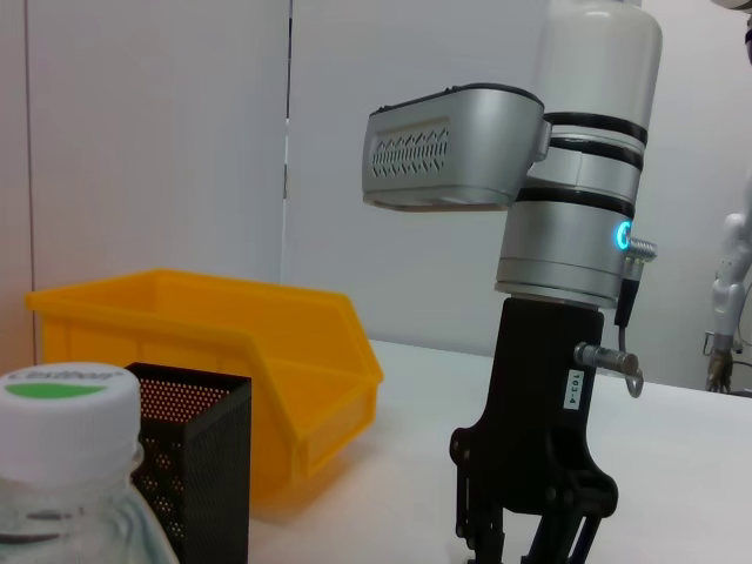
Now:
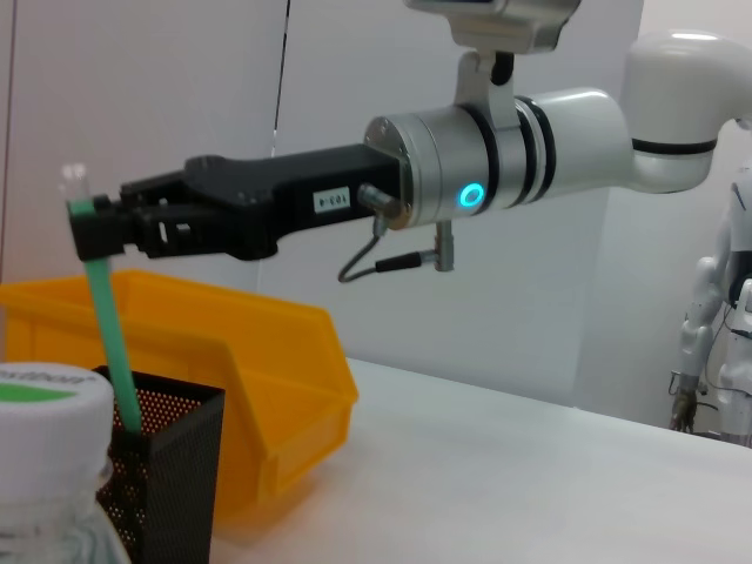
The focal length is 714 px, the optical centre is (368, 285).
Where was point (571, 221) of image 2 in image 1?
hidden
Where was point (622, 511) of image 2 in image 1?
[649, 472]
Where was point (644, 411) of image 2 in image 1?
[679, 374]
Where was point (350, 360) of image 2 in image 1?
[373, 341]
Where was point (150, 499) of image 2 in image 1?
[187, 485]
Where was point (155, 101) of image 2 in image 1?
[167, 103]
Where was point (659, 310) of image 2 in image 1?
[689, 271]
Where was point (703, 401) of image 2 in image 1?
[738, 359]
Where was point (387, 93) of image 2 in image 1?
[394, 76]
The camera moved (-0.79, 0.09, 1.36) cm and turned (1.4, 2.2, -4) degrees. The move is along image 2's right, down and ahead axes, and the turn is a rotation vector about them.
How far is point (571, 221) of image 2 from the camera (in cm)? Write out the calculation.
Same point in image 1: hidden, so can't triangulate
Depth ≈ 80.8 cm
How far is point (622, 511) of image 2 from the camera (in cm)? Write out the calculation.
Same point in image 1: (649, 472)
Lens distortion: small
With the camera's turn undone = (649, 472) rotated by (-1.4, -2.2, 4) degrees = (606, 506)
Shift in x = 606 − 622 = -16 px
Pixels from centre = 606 − 368 = 238 px
Depth = (focal length × move right − pixels from centre × move ahead) / shift = (714 × (-0.79) − 238 × 1.36) / (-16) = (-564.06 − 323.68) / (-16) = -887.74 / (-16) = 55.5 cm
